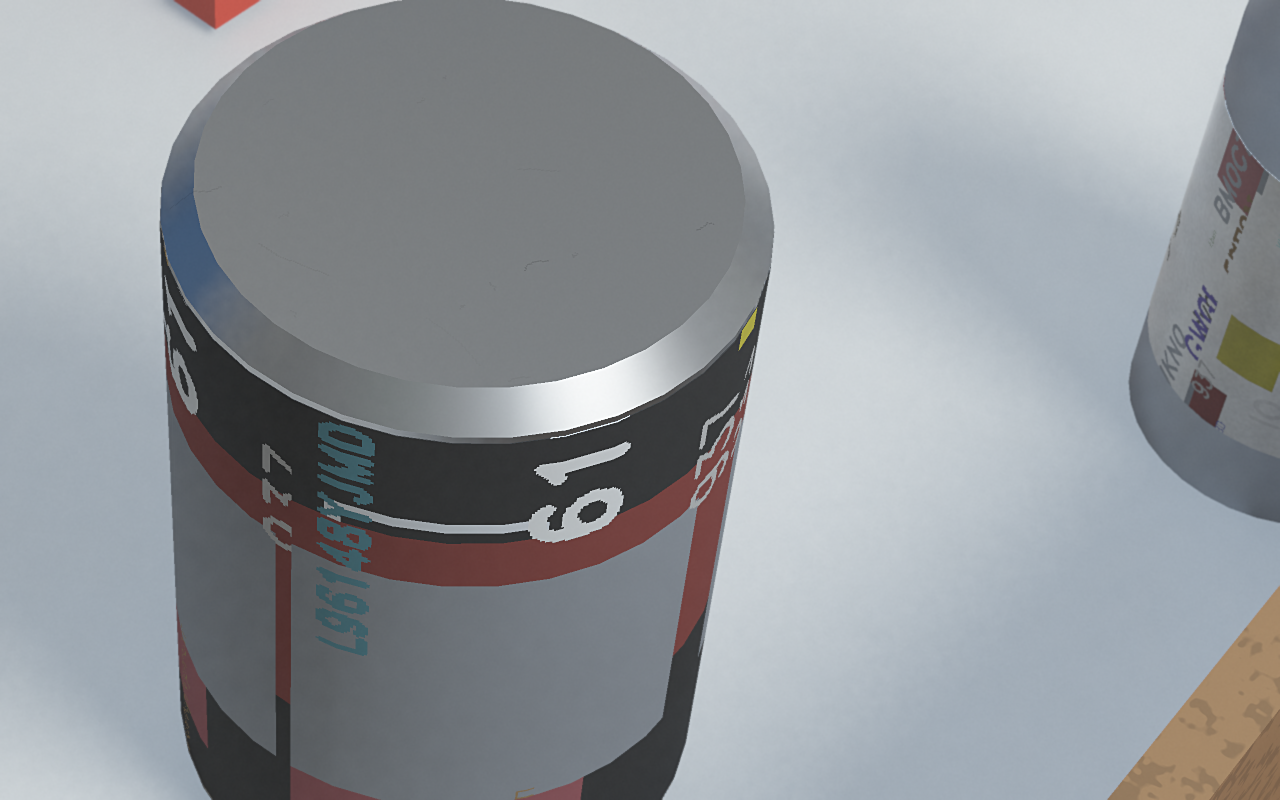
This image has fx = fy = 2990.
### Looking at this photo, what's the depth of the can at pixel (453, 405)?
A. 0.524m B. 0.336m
B.

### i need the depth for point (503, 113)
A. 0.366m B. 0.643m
A.

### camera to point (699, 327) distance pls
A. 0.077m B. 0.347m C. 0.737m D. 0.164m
B.

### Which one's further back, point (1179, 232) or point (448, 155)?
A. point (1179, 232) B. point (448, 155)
A.

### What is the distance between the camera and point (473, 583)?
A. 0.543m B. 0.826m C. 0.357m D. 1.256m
C.

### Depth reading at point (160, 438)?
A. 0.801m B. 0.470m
B.

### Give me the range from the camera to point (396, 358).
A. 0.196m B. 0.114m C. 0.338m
C.

